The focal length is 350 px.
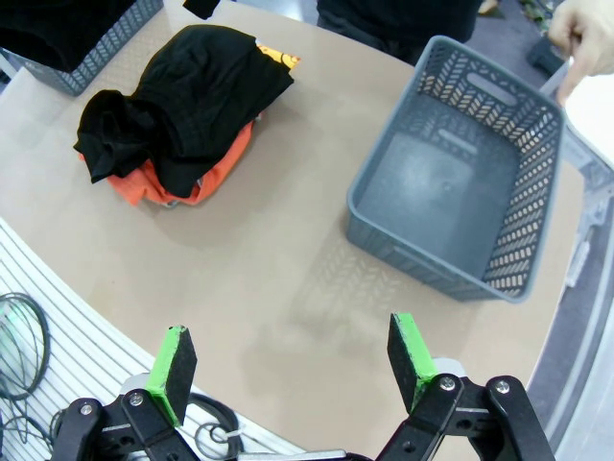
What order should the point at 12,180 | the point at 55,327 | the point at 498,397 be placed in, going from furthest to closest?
1. the point at 55,327
2. the point at 12,180
3. the point at 498,397

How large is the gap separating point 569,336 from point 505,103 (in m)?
1.421

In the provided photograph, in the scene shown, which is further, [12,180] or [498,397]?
[12,180]

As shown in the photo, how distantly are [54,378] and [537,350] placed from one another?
865mm

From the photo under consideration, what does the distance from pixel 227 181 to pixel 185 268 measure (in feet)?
0.441

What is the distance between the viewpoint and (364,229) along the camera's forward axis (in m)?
0.369

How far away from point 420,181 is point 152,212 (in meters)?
0.386

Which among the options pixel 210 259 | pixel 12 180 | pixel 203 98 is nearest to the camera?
pixel 203 98

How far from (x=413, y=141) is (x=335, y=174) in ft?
0.428

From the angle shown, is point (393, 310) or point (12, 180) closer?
point (393, 310)

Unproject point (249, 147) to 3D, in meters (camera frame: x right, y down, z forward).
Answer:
(-0.083, -0.133, 0.491)

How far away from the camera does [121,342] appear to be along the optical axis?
1.811 ft

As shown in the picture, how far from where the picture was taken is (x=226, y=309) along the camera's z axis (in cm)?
43.6

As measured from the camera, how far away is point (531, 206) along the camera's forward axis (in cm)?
38.6

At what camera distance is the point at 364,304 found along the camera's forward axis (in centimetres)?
43.8

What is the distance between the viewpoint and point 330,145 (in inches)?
19.41

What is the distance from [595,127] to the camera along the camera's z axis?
53.0 centimetres

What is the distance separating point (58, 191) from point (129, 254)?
195 millimetres

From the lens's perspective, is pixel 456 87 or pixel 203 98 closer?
pixel 203 98

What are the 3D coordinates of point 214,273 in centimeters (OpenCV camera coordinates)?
(-12.2, 4.4, 44.7)

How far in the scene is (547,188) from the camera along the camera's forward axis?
361 millimetres

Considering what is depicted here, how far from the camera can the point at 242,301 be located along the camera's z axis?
1.438 feet

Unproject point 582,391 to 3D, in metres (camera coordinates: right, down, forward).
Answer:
(1.319, 0.726, 1.176)
